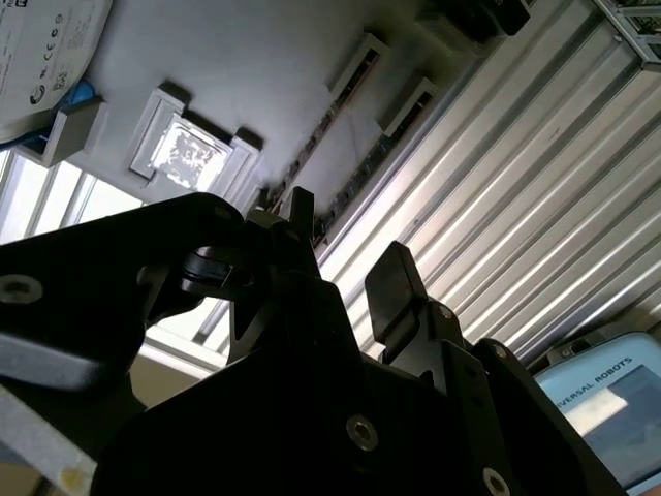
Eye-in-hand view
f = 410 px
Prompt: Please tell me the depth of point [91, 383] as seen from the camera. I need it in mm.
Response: Around 63 millimetres

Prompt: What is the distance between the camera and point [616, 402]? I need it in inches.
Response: Around 13.3 inches

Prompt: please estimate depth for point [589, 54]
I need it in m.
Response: Around 0.233 metres

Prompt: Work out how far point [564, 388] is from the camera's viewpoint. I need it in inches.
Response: Around 12.8 inches

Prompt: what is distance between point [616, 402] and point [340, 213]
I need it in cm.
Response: Around 28.7 centimetres

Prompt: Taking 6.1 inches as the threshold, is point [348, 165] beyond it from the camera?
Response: Yes

